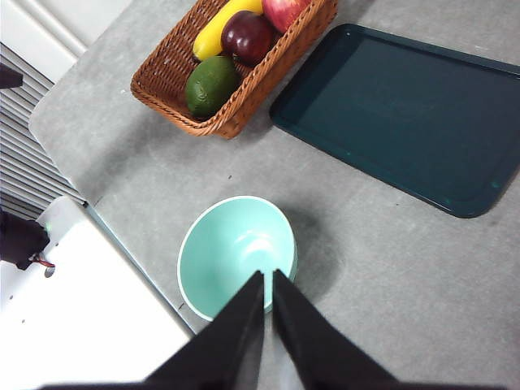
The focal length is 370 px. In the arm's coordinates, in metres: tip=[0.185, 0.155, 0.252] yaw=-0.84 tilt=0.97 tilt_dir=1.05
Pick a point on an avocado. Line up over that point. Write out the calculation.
Avocado: at (210, 85)
Going straight down, the gripper lands at: (381, 359)
Error right in the picture ≈ -0.152 m
Error up in the picture ≈ 0.315 m
Picture right, in the arm's axes = (cos(yaw), sin(yaw)) = (cos(-0.84), sin(-0.84)) = (0.667, -0.745)
Picture up, in the arm's axes = (-sin(yaw), cos(yaw)) = (0.745, 0.667)
Move = error right * picture right + error up * picture up = -0.152 * (0.667, -0.745) + 0.315 * (0.745, 0.667) = (0.133, 0.323) m
New position = tip + move = (0.185, 0.155) + (0.133, 0.323) = (0.318, 0.478) m
Distance to move = sqrt(0.133^2 + 0.323^2) = 0.349 m
Lined up already (within 0.02 m)? 0.349 >= 0.02, so no
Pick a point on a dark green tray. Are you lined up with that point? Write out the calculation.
Dark green tray: at (402, 114)
Going straight down, the gripper lands at: (381, 359)
Error right in the picture ≈ 0.059 m
Error up in the picture ≈ 0.234 m
Picture right, in the arm's axes = (cos(yaw), sin(yaw)) = (cos(-0.84), sin(-0.84)) = (0.667, -0.745)
Picture up, in the arm's axes = (-sin(yaw), cos(yaw)) = (0.745, 0.667)
Move = error right * picture right + error up * picture up = 0.059 * (0.667, -0.745) + 0.234 * (0.745, 0.667) = (0.214, 0.112) m
New position = tip + move = (0.185, 0.155) + (0.214, 0.112) = (0.399, 0.267) m
Distance to move = sqrt(0.214^2 + 0.112^2) = 0.242 m
Lined up (within 0.02 m)? 0.242 >= 0.02, so no
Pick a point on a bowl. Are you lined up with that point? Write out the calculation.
Bowl: at (236, 253)
Going straight down, the gripper lands at: (381, 359)
Error right in the picture ≈ -0.134 m
Error up in the picture ≈ 0.108 m
Picture right, in the arm's axes = (cos(yaw), sin(yaw)) = (cos(-0.84), sin(-0.84)) = (0.667, -0.745)
Picture up, in the arm's axes = (-sin(yaw), cos(yaw)) = (0.745, 0.667)
Move = error right * picture right + error up * picture up = -0.134 * (0.667, -0.745) + 0.108 * (0.745, 0.667) = (-0.009, 0.172) m
New position = tip + move = (0.185, 0.155) + (-0.009, 0.172) = (0.176, 0.327) m
Distance to move = sqrt((-0.009)^2 + 0.172^2) = 0.172 m
Lined up (within 0.02 m)? 0.172 >= 0.02, so no
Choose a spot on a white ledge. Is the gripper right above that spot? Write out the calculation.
White ledge: at (73, 318)
Going straight down, the gripper lands at: (381, 359)
Error right in the picture ≈ -0.359 m
Error up in the picture ≈ 0.059 m
Picture right, in the arm's axes = (cos(yaw), sin(yaw)) = (cos(-0.84), sin(-0.84)) = (0.667, -0.745)
Picture up, in the arm's axes = (-sin(yaw), cos(yaw)) = (0.745, 0.667)
Move = error right * picture right + error up * picture up = -0.359 * (0.667, -0.745) + 0.059 * (0.745, 0.667) = (-0.195, 0.307) m
New position = tip + move = (0.185, 0.155) + (-0.195, 0.307) = (-0.010, 0.462) m
Distance to move = sqrt((-0.195)^2 + 0.307^2) = 0.364 m
Lined up (within 0.02 m)? 0.364 >= 0.02, so no
